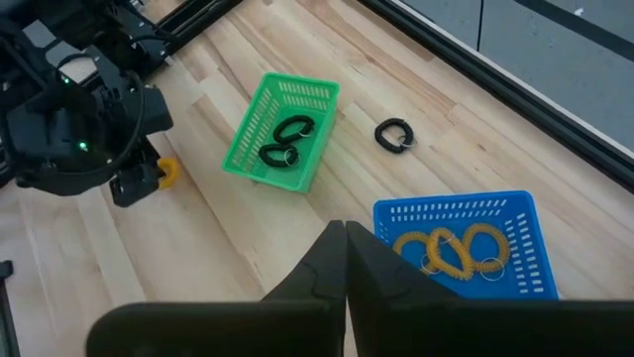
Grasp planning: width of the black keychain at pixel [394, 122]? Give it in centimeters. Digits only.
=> 4.4
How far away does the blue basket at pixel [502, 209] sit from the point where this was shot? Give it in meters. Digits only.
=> 0.341
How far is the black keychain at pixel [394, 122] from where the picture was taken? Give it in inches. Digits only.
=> 17.0
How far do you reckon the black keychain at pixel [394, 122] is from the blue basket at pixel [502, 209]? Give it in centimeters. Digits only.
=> 17.1
